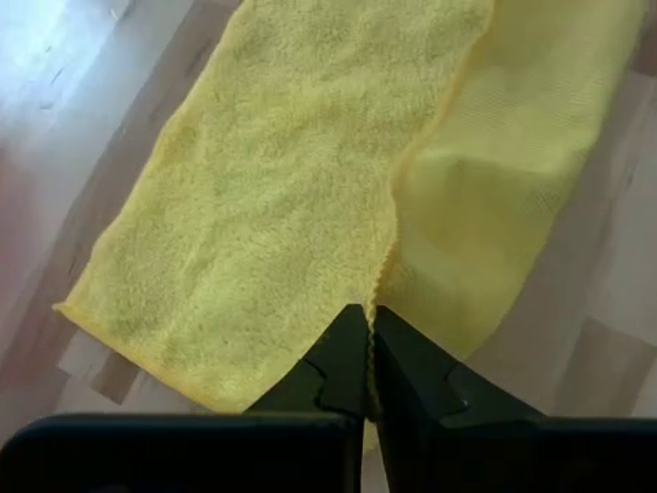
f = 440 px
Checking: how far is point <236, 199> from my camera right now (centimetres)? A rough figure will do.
23 centimetres
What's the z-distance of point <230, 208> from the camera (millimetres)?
230 millimetres
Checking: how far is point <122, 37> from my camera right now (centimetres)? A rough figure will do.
28 centimetres
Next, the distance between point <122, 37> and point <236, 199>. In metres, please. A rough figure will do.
0.15 metres
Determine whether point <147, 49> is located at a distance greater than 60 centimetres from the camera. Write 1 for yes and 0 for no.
0
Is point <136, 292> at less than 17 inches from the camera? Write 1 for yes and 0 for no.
1
